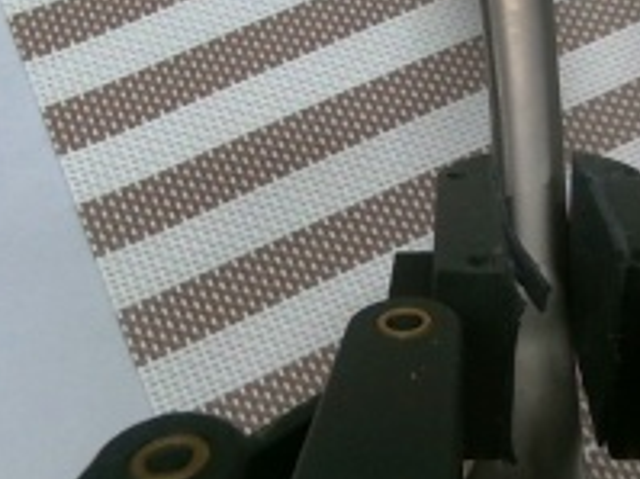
**Is it the metal utensil handle at (512, 14) or the surface at (239, 72) that's closer to the camera?
[A] the metal utensil handle at (512, 14)
[B] the surface at (239, 72)**
A

**Which has more distance from the camera: the surface at (159, 271) or the surface at (287, 442)?
[A] the surface at (287, 442)
[B] the surface at (159, 271)**
B

**Depth estimate for the surface at (239, 358), please.
[A] 6.4cm
[B] 13.8cm**
B

**how far is it the surface at (619, 435) to the metal utensil handle at (512, 14)
[A] 6.5cm
[B] 4.4cm
[C] 9.6cm**
A

**Camera-wise, the surface at (249, 65) or the surface at (619, 435), which is closer?
[A] the surface at (249, 65)
[B] the surface at (619, 435)**
B

